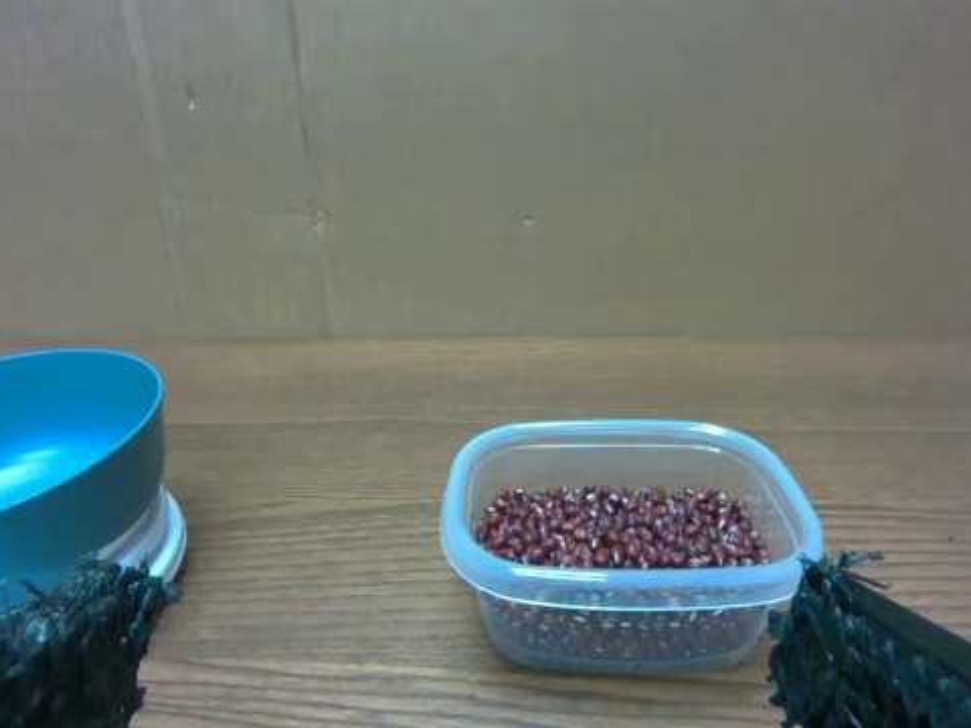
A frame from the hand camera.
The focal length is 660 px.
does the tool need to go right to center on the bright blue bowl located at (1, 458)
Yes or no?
No

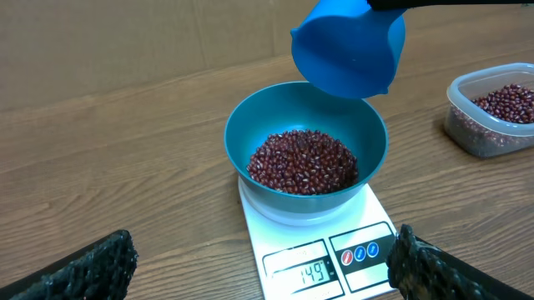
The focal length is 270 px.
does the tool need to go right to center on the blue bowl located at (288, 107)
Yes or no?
Yes

